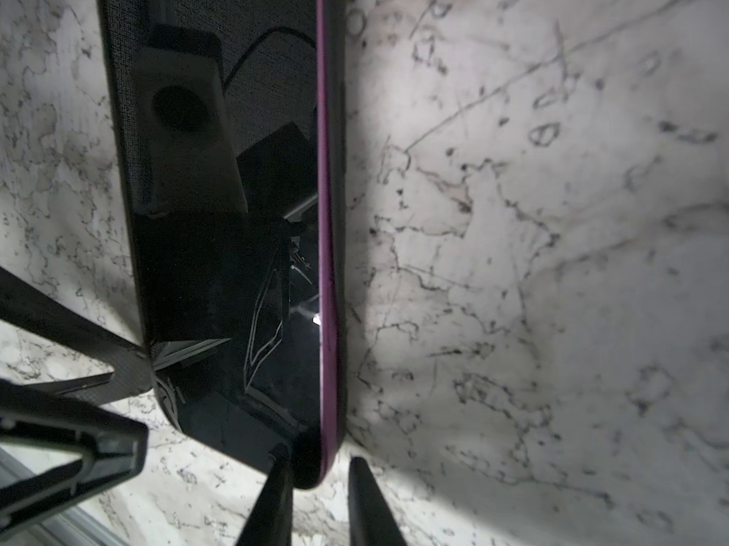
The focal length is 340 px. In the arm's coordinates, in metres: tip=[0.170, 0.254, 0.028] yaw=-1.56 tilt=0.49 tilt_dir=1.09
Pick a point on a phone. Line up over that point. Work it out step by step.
Phone: pixel (226, 73)
Where the gripper would land: (319, 474)
Offset right in the picture ≈ -0.027 m
Offset up in the picture ≈ 0.100 m
Picture right, in the arm's axes = (cos(yaw), sin(yaw)) = (cos(-1.56), sin(-1.56)) = (0.011, -1.000)
Picture up, in the arm's axes = (-sin(yaw), cos(yaw)) = (1.000, 0.011)
Move = offset right · picture right + offset up · picture up = -0.027 · (0.011, -1.000) + 0.100 · (1.000, 0.011) = (0.100, 0.028) m
Goal = tip + move = (0.170, 0.254) + (0.100, 0.028) = (0.270, 0.282) m
Distance to move = √(0.100² + 0.028²) = 0.104 m
Lined up to begin with (within 0.02 m)? 0.104 ≥ 0.02, so no
